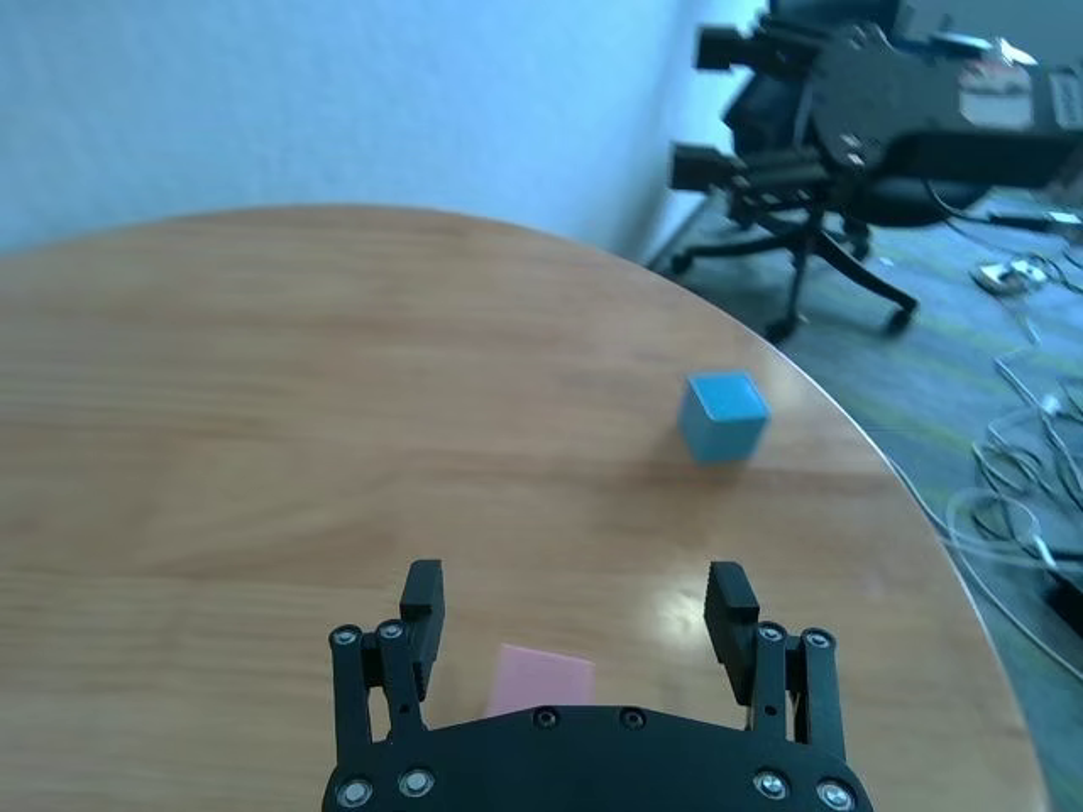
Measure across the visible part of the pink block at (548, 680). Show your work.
Actual size: about 3.2 cm
Edges: (494, 680), (594, 680)
Apparent size = 594 - 494 = 100 px
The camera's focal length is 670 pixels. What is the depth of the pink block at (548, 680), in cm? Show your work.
Depth = focal length * actual size / apparent size = 670 * 3.2 / 100 = 21.4 cm
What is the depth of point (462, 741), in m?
0.103
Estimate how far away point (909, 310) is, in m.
1.725
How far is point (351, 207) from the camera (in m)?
0.475
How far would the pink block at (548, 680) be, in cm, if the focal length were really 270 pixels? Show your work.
Depth = focal length * actual size / apparent size = 270 * 3.2 / 100 = 8.6 cm
